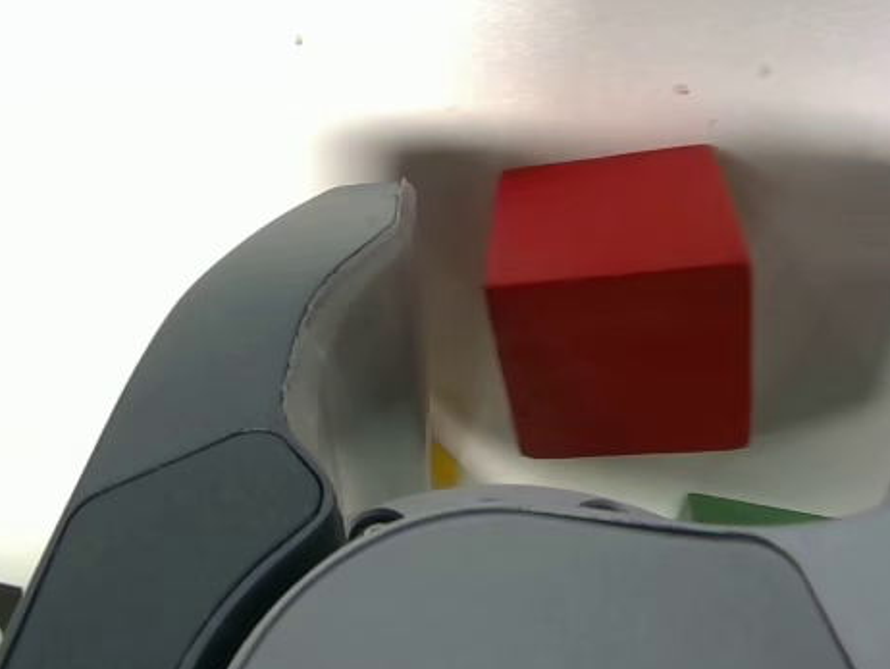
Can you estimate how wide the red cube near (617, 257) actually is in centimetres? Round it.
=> 4 centimetres.
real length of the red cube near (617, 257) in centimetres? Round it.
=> 5 centimetres.
